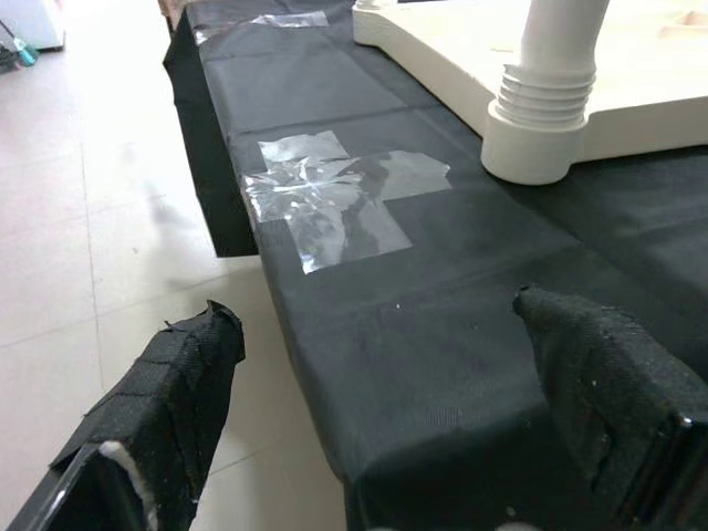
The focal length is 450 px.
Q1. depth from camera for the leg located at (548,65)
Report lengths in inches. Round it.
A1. 9

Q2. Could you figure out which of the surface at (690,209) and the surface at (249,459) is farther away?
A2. surface at (249,459)

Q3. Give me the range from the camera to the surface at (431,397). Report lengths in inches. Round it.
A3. 6

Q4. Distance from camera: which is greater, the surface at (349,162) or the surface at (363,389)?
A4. surface at (349,162)

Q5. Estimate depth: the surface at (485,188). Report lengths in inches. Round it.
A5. 10

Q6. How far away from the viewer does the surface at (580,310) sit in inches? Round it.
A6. 3

